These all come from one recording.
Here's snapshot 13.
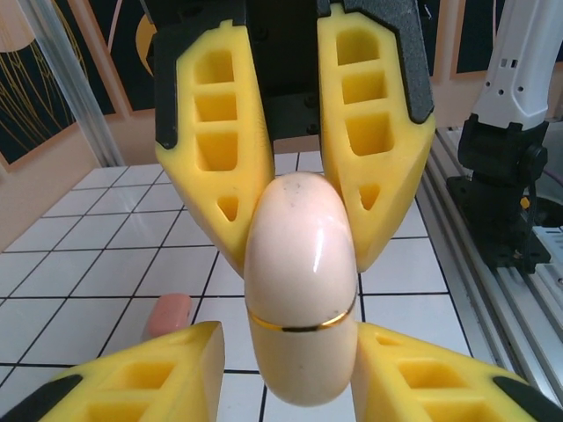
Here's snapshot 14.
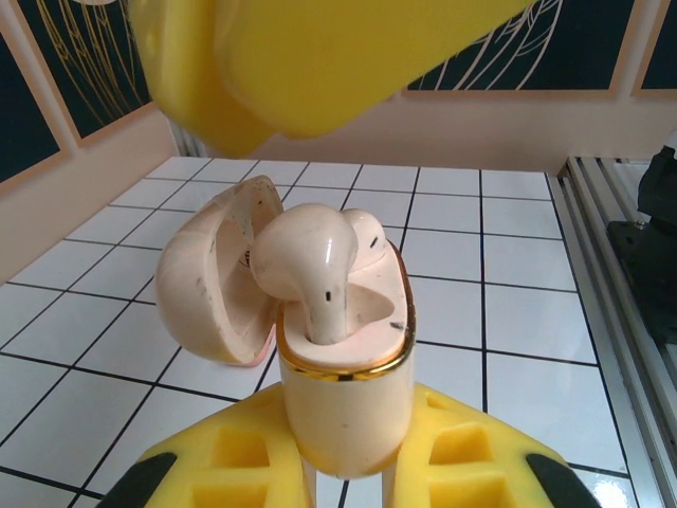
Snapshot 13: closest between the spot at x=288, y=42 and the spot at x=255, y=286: The spot at x=255, y=286
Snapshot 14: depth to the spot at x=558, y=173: 730 millimeters
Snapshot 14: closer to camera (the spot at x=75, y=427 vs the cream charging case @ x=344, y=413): The cream charging case @ x=344, y=413
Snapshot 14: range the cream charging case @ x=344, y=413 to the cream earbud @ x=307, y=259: 23 millimeters
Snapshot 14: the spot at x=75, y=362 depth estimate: 428 millimeters
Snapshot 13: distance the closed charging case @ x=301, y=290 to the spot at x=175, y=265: 472 millimeters
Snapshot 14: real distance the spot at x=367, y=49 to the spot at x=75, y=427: 435 millimeters
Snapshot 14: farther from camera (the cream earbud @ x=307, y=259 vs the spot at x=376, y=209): The spot at x=376, y=209
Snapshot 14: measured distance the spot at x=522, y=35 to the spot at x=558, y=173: 240 millimeters
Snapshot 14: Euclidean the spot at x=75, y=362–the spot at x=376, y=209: 422 millimeters
